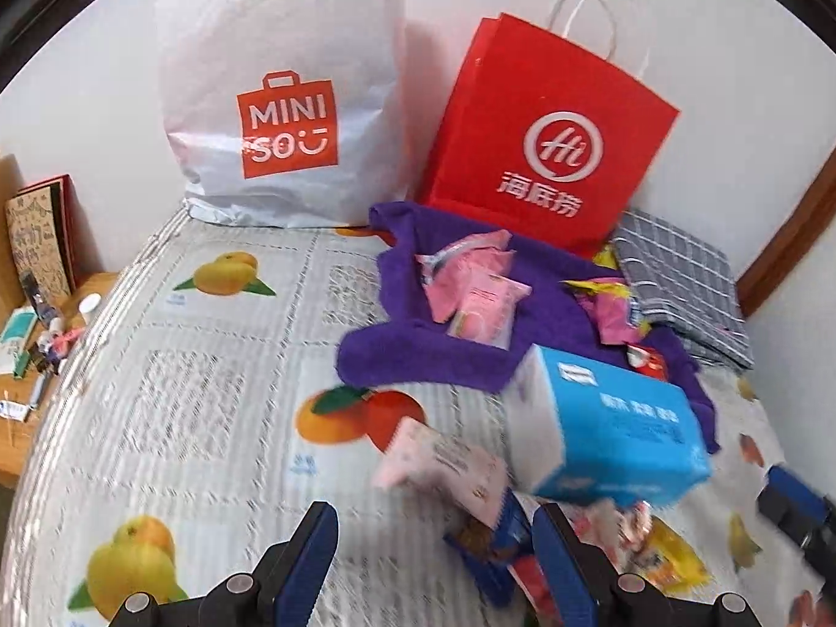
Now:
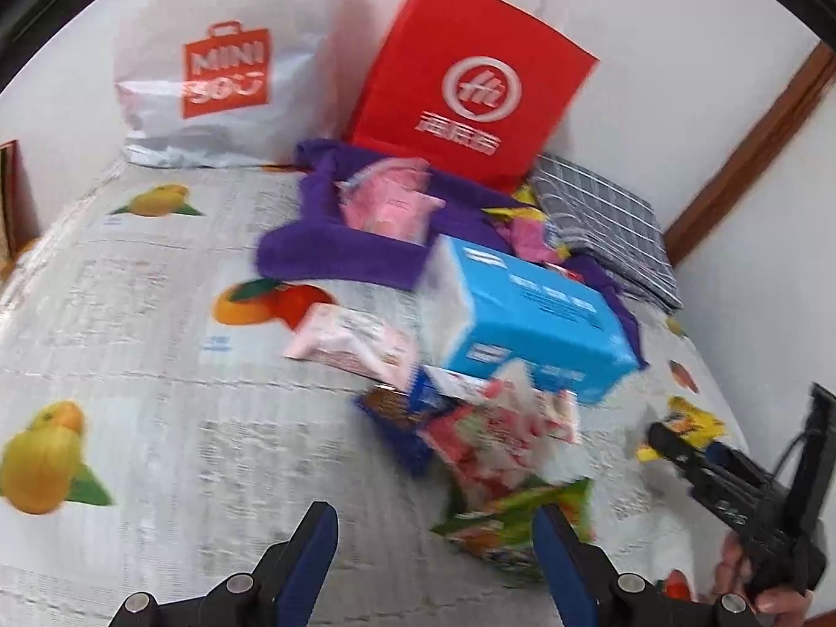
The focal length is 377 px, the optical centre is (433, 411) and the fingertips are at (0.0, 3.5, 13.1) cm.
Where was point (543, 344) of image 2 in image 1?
[628, 471]
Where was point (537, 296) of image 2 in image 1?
[625, 418]
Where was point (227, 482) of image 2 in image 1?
[321, 612]
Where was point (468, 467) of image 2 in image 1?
[547, 602]
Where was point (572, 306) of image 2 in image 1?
[657, 420]
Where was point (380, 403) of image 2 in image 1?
[469, 538]
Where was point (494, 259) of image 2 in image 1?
[585, 375]
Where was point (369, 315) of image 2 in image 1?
[458, 440]
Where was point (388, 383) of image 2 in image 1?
[476, 518]
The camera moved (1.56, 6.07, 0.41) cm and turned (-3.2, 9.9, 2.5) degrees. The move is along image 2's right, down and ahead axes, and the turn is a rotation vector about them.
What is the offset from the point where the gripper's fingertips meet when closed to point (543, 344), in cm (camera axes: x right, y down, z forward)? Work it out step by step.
Same point in image 1: (628, 471)
Lens distortion: too large to triangulate
Depth by eye: about 21.9 cm
Right of the camera: about 6.7 cm
Down from the camera: about -4.1 cm
From the fingertips = (right, down, depth) - fingertips = (6.7, -4.1, 21.9) - (0.0, 3.5, 13.1) = (6.7, -7.6, 8.8) cm
Between the fingers? no
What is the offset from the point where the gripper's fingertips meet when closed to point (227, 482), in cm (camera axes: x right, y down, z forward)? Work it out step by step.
Same point in image 1: (321, 612)
Lens distortion: too large to triangulate
Depth by eye: about 14.6 cm
Right of the camera: about -9.1 cm
Down from the camera: about 3.1 cm
From the fingertips = (right, down, depth) - fingertips = (-9.1, 3.1, 14.6) - (0.0, 3.5, 13.1) = (-9.1, -0.4, 1.5) cm
Between the fingers? no
